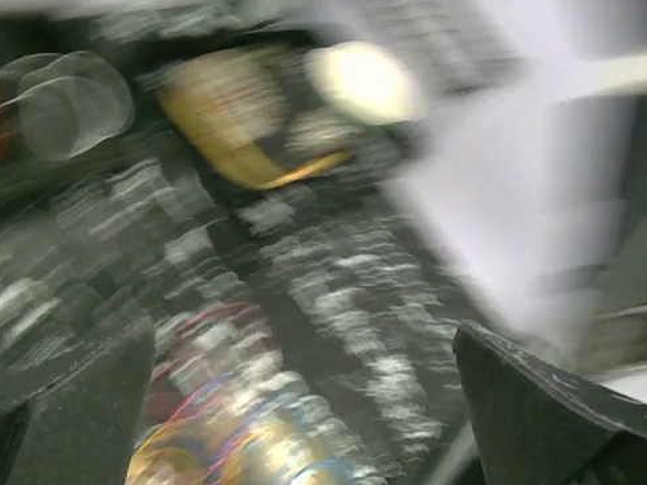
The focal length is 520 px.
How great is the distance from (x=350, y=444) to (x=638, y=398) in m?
0.52

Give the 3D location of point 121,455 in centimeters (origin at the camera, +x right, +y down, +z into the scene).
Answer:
(-4.9, 5.1, 12.1)

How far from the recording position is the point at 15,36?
532 millimetres

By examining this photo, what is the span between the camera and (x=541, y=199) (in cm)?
77.5

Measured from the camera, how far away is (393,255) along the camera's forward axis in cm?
77.5

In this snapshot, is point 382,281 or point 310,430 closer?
point 310,430

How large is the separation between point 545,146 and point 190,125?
49.3 cm

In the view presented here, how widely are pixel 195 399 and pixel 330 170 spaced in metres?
0.41

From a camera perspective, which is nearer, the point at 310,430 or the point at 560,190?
the point at 310,430

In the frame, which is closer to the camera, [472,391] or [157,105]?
[472,391]

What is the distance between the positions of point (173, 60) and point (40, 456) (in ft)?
2.19

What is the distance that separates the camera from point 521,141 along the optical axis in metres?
0.76

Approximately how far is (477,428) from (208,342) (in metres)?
0.45

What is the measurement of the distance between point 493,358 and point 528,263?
2.491 feet

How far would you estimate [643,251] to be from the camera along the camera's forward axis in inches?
7.57

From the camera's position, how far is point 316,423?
1.854 feet

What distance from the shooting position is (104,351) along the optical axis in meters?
0.11

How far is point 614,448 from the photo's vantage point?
71 mm

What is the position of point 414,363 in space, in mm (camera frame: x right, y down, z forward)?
(122, 163, 688)

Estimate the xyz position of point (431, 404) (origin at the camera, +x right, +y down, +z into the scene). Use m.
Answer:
(0.142, 0.214, 0.671)

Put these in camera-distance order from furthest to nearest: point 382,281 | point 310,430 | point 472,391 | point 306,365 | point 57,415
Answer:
point 382,281
point 306,365
point 310,430
point 472,391
point 57,415

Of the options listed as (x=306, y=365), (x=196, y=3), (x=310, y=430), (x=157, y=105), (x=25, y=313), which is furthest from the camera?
(x=196, y=3)

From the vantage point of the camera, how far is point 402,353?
27.01 inches
